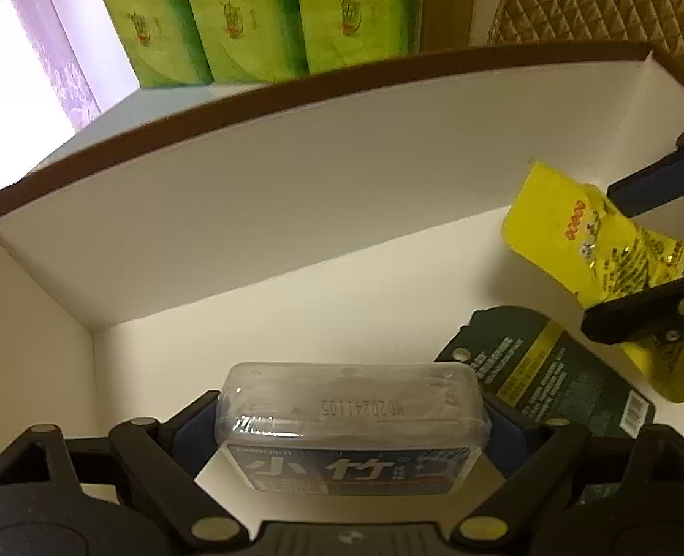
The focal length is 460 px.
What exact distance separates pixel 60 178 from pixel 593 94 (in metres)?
0.25

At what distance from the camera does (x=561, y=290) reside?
23.4cm

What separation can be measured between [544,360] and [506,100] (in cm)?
12.2

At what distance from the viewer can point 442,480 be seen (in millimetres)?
134

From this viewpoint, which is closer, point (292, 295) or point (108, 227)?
point (108, 227)

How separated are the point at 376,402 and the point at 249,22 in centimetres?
29.3

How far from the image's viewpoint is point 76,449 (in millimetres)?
83

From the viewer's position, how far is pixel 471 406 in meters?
0.12

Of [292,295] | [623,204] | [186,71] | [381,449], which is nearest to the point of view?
[381,449]

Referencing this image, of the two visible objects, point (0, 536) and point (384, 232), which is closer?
point (0, 536)

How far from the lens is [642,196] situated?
0.534 feet

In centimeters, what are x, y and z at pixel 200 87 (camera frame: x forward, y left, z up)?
(35.5, 12.1, 16.4)

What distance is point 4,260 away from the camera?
0.15m

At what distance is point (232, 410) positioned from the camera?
0.416ft

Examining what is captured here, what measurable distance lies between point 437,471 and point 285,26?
30.5 cm

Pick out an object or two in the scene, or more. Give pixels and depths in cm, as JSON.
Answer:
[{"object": "pouch", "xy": [592, 259], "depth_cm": 13.9}, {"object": "open white box", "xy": [212, 239], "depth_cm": 20.5}]

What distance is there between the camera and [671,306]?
0.11 metres

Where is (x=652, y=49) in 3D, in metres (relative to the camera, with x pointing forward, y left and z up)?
(0.179, -0.164, 0.123)
